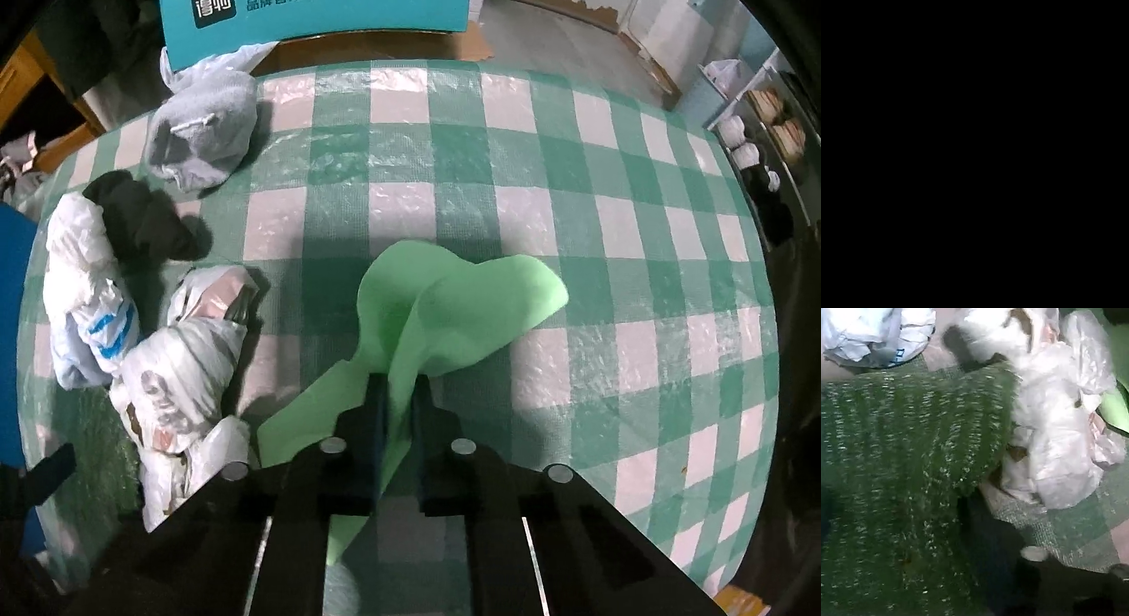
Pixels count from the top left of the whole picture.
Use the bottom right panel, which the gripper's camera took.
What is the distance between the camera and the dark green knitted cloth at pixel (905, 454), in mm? 108 mm
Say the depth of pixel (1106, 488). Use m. 0.15 m
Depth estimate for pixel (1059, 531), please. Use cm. 14 cm
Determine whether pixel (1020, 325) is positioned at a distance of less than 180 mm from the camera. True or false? true
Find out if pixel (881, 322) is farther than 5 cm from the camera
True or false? true
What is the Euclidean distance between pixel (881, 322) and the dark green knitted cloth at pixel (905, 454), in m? 0.05 m
